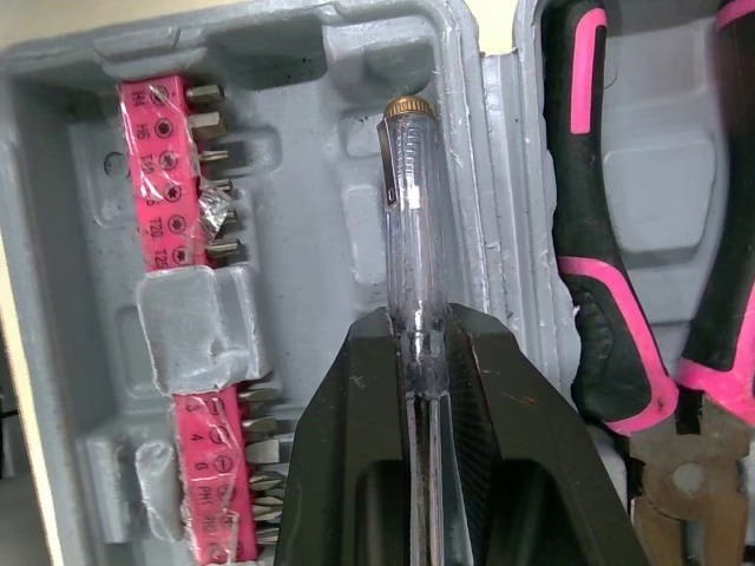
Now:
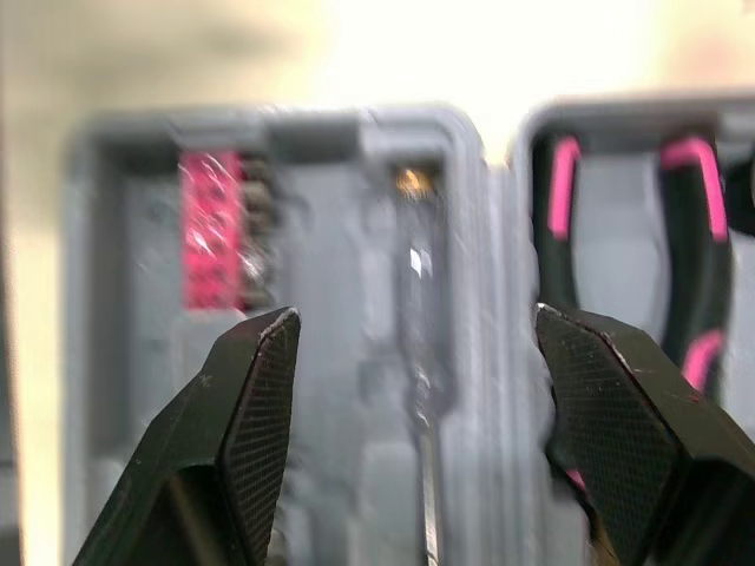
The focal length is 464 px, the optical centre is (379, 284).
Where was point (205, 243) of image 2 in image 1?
[159, 191]
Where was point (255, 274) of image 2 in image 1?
[220, 222]
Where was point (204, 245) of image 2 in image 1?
[158, 194]
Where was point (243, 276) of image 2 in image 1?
[207, 226]
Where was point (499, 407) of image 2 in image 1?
hidden
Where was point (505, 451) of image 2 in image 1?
hidden
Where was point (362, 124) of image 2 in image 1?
[326, 22]
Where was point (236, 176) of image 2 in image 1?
[185, 107]
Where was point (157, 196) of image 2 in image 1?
[109, 142]
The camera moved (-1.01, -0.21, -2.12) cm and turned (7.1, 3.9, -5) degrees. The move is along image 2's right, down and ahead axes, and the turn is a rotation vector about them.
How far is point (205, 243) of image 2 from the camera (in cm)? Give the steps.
In image 1: (159, 191)
Lens distortion: small
Without the rotation = (159, 191) rotated by (-7.1, -3.9, 5) degrees = (131, 227)
Parallax in x = 131 - 205 = -74 px
Pixels from centre = 131 - 379 = -248 px
Depth = (focal length · move right - pixels from centre · move ahead) / parallax = (464 · (-1.01) - (-248) · (-2.12)) / (-74) = (-468.64 - 525.76) / (-74) = -994.4 / (-74) = 13.4 cm
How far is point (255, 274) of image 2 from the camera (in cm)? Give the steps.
In image 1: (220, 222)
Lens distortion: small
Without the rotation = (220, 222) rotated by (-7.1, -3.9, 5) degrees = (189, 264)
Parallax in x = 189 - 255 = -66 px
Pixels from centre = 189 - 379 = -190 px
Depth = (focal length · move right - pixels from centre · move ahead) / parallax = (464 · (-1.01) - (-190) · (-2.12)) / (-66) = (-468.64 - 402.8) / (-66) = -871.44 / (-66) = 13.2 cm
